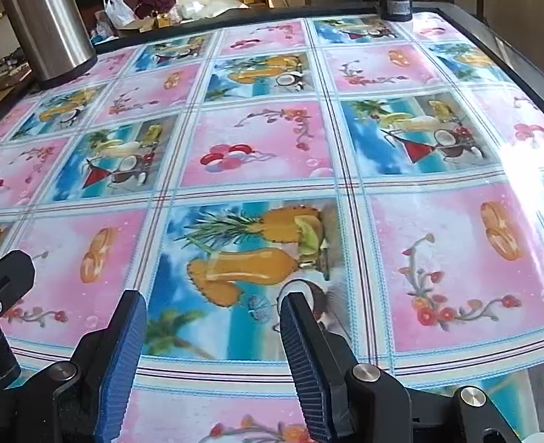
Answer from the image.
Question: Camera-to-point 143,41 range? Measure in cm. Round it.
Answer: 61

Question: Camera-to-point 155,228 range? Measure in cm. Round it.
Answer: 27

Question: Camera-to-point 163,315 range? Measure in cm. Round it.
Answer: 22

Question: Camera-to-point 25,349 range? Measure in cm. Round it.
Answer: 21

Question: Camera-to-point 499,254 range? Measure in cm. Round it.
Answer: 22

